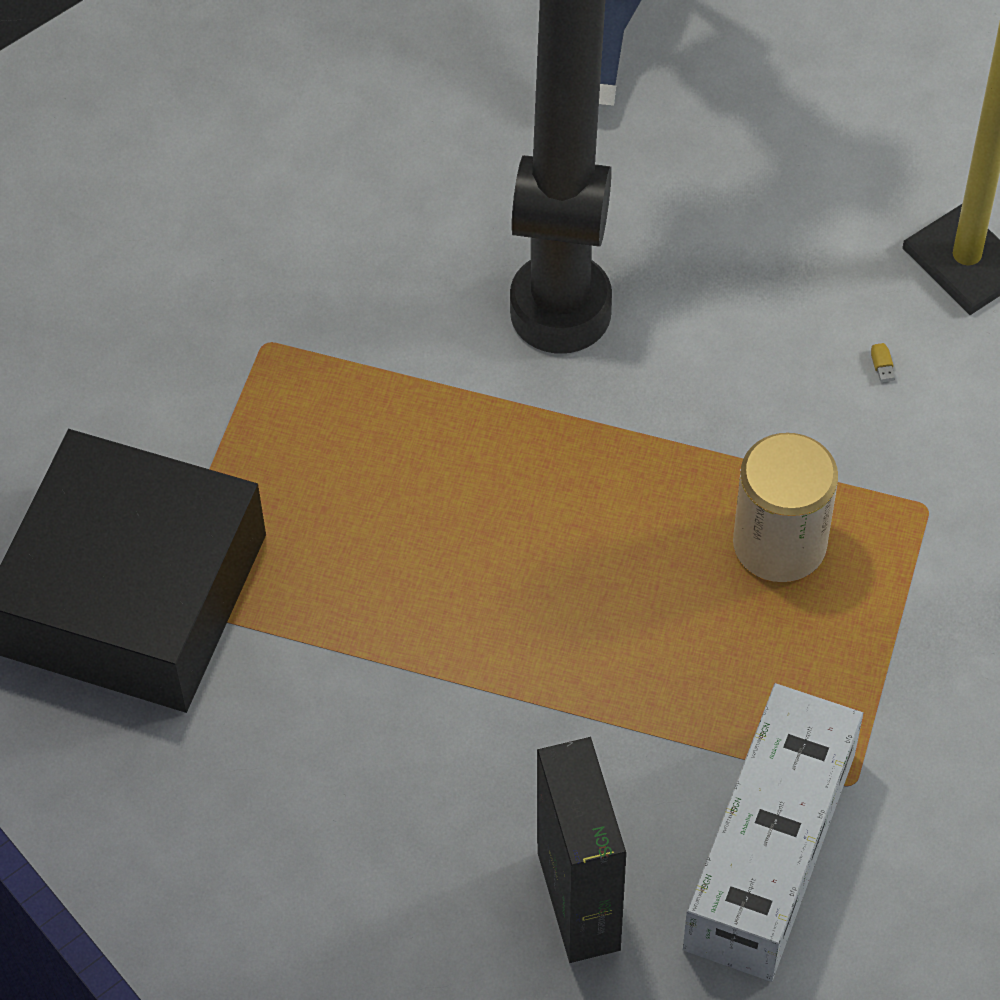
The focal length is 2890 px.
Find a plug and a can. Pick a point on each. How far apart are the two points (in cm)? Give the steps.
Plug: pixel (882, 362), depth ≈ 236.5 cm
Can: pixel (784, 507), depth ≈ 217.7 cm
Difference across the image ≈ 15.4 cm
Depth difference = 236.5 - 217.7 = 18.8 cm
Straight-line distance = √(difference across the image² + depth difference²) = √(15.4² + 18.8²) = 24.3 cm
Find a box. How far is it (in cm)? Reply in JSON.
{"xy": [580, 849], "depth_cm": 196.5}
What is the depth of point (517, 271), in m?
2.392
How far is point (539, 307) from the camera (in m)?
2.368
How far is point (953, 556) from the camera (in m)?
2.281
